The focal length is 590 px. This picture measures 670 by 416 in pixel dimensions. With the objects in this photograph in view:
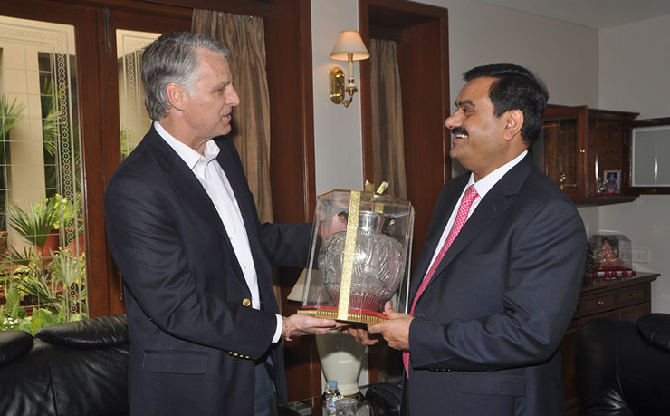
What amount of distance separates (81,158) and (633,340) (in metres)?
2.64

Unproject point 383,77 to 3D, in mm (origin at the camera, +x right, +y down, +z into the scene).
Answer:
(349, -939, 4250)

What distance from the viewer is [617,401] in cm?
205

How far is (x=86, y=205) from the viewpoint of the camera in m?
3.07

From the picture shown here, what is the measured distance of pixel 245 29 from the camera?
11.4 feet

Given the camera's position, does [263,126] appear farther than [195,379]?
Yes

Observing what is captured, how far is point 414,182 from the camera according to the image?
4.31m

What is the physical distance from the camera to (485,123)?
68.2 inches

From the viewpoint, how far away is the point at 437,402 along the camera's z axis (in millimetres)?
1647

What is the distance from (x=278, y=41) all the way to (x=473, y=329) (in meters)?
2.43

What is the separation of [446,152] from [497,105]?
7.89ft

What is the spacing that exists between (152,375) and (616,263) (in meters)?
4.06

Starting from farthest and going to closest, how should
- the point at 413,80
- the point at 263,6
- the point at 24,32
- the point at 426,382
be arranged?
the point at 413,80, the point at 263,6, the point at 24,32, the point at 426,382

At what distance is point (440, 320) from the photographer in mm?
1647

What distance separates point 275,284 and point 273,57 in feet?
4.48

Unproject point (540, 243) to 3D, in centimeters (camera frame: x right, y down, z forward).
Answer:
(53, 9, 151)

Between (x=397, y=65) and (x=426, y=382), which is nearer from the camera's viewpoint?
(x=426, y=382)

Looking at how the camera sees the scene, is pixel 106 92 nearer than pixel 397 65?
Yes

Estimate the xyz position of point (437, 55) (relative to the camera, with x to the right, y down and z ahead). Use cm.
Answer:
(70, -104, 402)

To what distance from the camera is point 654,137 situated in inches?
186

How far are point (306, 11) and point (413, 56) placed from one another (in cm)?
114

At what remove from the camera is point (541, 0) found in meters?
4.16

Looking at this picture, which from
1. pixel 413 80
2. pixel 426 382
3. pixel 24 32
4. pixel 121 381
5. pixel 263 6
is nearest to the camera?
pixel 426 382
